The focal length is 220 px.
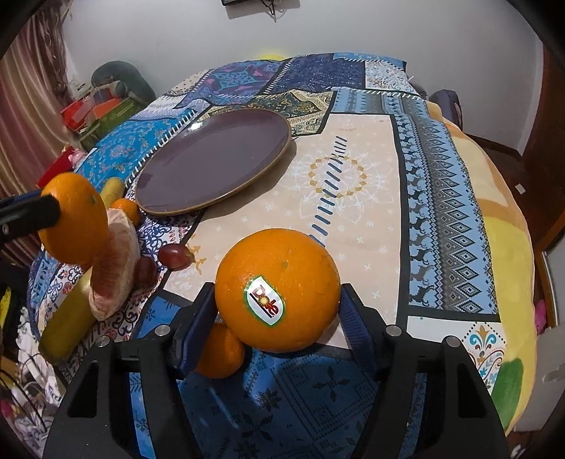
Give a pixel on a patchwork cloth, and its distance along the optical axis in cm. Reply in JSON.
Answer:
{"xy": [353, 169], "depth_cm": 19.0}

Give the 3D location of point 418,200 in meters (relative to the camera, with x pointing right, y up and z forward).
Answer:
(0.123, 0.029, 0.159)

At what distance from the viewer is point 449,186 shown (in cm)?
16.0

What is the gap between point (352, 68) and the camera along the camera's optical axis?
1.198 feet

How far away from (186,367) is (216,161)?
21.6 cm

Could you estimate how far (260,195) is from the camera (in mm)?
188

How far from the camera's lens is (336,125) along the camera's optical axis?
0.249 m

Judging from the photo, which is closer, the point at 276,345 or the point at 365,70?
the point at 276,345

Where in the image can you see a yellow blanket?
(505,230)

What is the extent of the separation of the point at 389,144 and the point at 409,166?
0.040 metres

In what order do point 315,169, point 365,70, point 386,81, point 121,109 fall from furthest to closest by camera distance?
point 121,109 → point 365,70 → point 386,81 → point 315,169

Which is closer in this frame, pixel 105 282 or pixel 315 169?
pixel 105 282

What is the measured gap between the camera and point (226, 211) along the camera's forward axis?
0.600 feet

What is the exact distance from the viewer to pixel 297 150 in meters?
0.223

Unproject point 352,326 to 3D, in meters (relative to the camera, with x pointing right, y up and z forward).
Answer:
(0.034, -0.041, 0.086)

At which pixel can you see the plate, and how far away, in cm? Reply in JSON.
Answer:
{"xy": [211, 159], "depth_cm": 23.8}

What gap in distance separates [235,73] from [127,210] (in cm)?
47.7

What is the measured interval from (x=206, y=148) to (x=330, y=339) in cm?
25.1

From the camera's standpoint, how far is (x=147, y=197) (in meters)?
0.205

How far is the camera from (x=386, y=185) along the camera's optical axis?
174 millimetres
